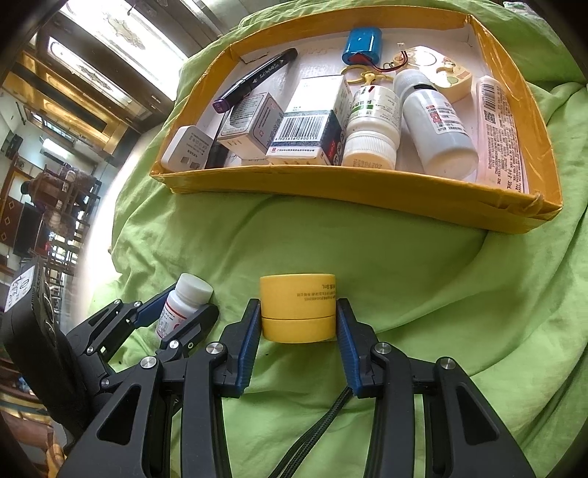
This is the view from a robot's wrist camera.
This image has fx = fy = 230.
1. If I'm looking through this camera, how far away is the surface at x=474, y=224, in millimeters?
93 millimeters
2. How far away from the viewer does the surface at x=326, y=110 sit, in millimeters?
113 millimeters
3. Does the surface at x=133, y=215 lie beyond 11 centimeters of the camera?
yes
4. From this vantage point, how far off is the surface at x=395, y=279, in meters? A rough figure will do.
0.11 meters
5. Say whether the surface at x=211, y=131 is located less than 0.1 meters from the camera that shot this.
no
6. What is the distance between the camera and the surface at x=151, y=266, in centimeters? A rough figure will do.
20 centimeters
